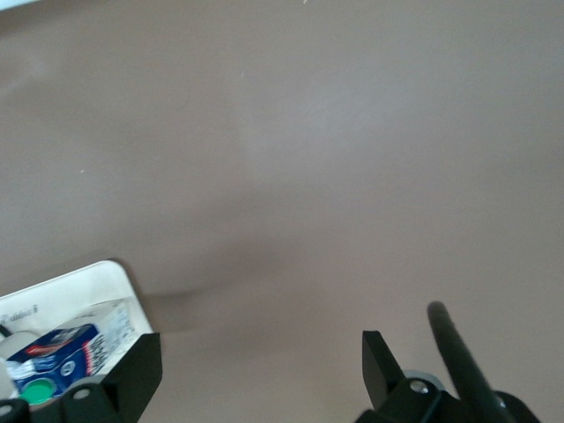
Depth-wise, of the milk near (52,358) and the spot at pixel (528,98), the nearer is the milk near (52,358).
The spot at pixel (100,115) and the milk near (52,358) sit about 38.1 centimeters from each other.
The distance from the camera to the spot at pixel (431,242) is 61.9 centimeters.
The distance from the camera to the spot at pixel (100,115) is 57.7 centimeters.
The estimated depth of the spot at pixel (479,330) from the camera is 65.0 centimeters.
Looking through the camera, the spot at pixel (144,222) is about 61.0 centimeters away.
